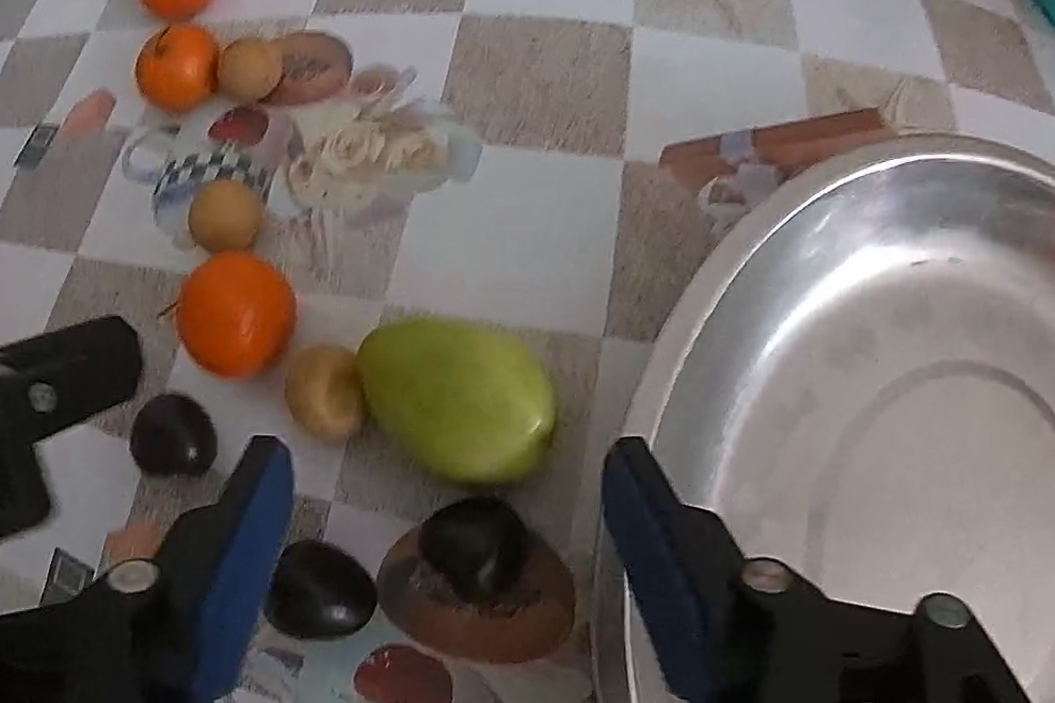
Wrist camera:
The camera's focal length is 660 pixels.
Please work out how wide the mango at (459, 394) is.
2 inches
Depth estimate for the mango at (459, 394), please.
6 inches
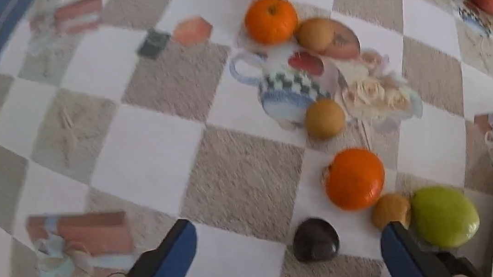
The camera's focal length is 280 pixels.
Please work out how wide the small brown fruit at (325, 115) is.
1 inch
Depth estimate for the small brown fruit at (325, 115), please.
7 inches
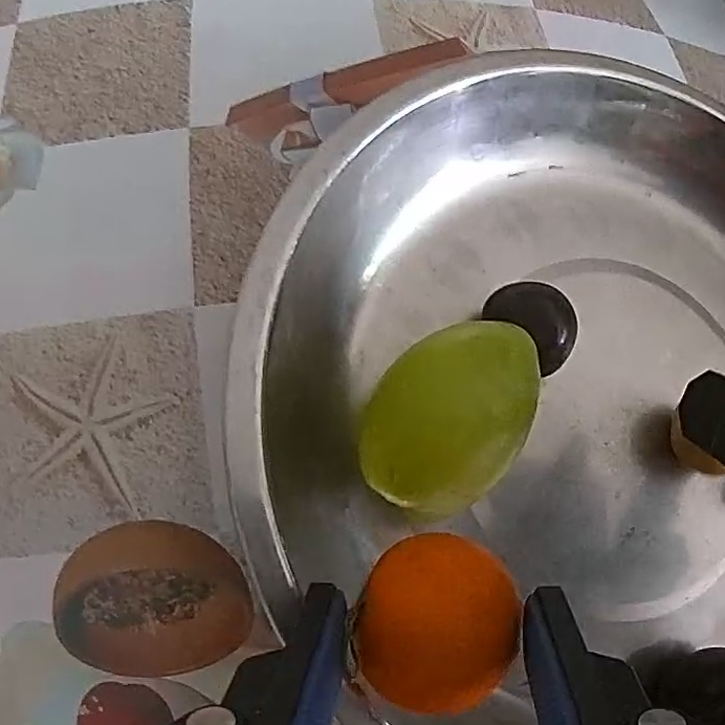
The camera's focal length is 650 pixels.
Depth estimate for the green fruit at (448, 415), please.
6 inches
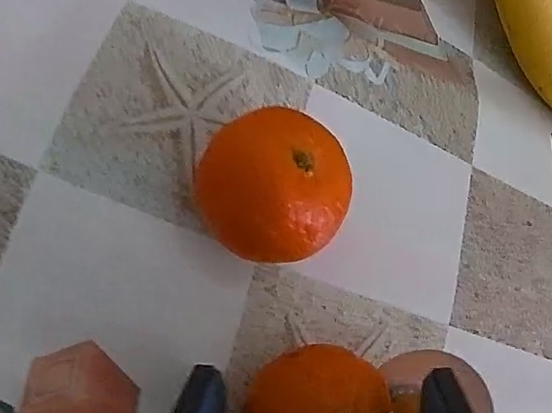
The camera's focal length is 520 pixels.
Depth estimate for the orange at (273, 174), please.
5 inches
